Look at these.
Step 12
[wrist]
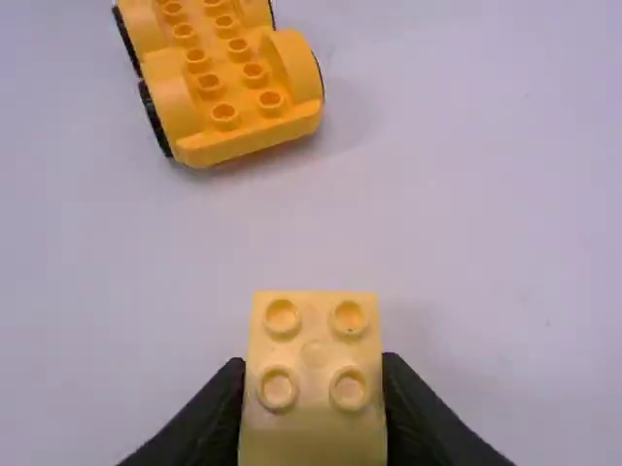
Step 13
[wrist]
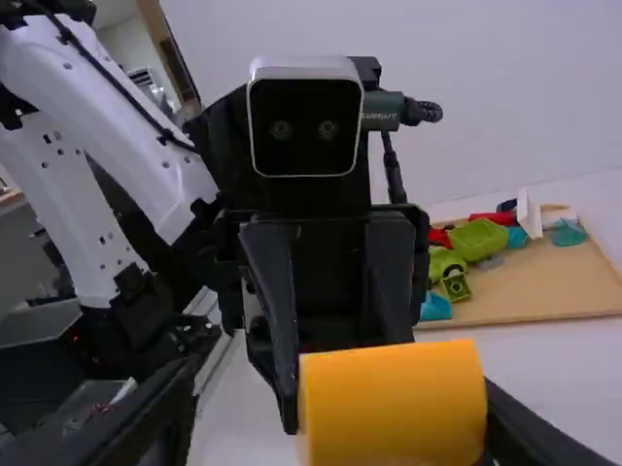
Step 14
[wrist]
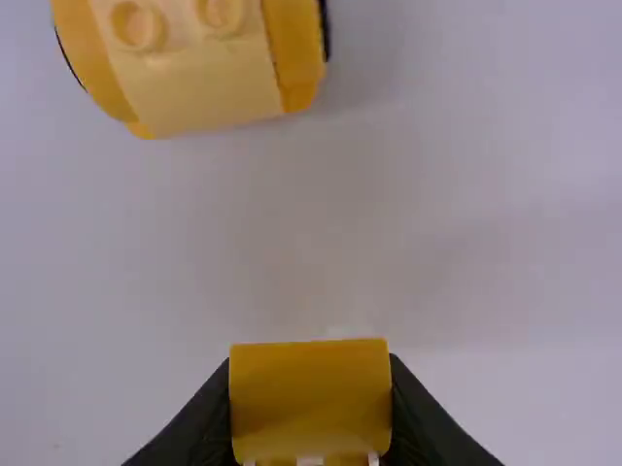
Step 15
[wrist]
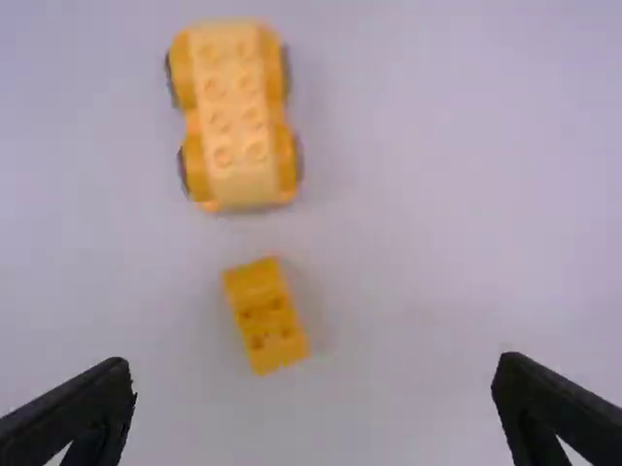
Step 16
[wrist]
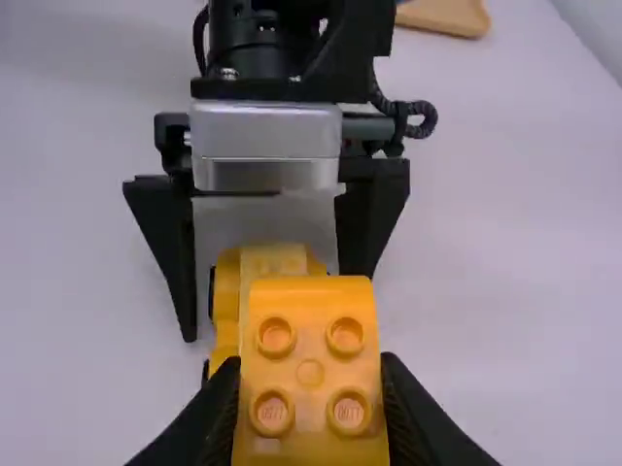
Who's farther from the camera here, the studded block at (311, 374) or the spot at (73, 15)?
the spot at (73, 15)
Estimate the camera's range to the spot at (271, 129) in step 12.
roughly 0.128 m
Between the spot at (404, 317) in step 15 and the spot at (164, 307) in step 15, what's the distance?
roughly 0.142 m
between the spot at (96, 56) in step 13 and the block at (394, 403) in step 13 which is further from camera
the spot at (96, 56) in step 13
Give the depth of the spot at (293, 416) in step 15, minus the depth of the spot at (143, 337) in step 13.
-0.200 m
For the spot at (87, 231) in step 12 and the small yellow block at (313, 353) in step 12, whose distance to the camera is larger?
the spot at (87, 231) in step 12
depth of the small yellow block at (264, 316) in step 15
roughly 0.202 m
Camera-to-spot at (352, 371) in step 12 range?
roughly 0.085 m
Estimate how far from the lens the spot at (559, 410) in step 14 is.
roughly 0.186 m
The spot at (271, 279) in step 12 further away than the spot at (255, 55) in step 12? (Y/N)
N
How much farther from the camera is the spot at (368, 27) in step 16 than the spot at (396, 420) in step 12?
0.059 m
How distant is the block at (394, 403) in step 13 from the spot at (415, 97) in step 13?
roughly 0.722 m
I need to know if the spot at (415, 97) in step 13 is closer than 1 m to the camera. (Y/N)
Y
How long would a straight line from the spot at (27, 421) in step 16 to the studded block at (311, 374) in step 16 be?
roughly 0.151 m
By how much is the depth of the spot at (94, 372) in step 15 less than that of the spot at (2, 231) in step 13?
2.186 m
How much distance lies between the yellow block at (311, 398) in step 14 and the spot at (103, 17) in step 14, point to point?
roughly 0.084 m
